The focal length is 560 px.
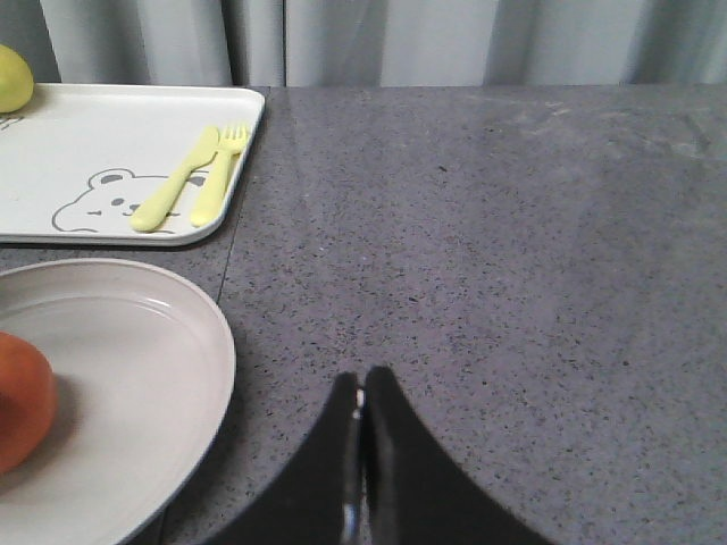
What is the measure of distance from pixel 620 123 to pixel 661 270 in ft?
0.842

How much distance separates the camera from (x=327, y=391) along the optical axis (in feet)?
0.997

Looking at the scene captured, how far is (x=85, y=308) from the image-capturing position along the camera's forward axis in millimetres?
346

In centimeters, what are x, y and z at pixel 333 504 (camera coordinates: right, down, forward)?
(-0.3, 3.0, 6.8)

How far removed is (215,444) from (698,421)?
24.7 cm

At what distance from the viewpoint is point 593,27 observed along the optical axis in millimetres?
658

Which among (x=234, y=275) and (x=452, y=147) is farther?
(x=452, y=147)

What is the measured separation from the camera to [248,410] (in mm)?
294

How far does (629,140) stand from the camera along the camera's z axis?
0.559 meters

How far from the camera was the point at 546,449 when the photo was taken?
0.277 metres

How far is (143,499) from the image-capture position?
0.817 ft

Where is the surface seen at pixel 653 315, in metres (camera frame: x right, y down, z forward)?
(0.185, 0.035, 0.356)

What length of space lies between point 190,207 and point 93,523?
0.250m

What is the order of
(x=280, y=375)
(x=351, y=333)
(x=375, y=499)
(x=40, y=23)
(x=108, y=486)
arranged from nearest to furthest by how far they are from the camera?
(x=375, y=499) → (x=108, y=486) → (x=280, y=375) → (x=351, y=333) → (x=40, y=23)

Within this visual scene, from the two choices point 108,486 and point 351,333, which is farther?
point 351,333

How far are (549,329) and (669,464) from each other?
9.7cm

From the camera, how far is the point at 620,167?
1.684 ft

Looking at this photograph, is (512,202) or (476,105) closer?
(512,202)

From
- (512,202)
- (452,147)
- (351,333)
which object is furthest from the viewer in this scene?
(452,147)

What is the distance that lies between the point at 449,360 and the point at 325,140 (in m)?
0.297

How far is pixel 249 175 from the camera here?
0.488 meters

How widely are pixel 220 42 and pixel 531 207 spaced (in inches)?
15.60

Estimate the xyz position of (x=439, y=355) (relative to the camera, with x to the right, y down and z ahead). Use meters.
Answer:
(0.046, 0.056, 0.325)
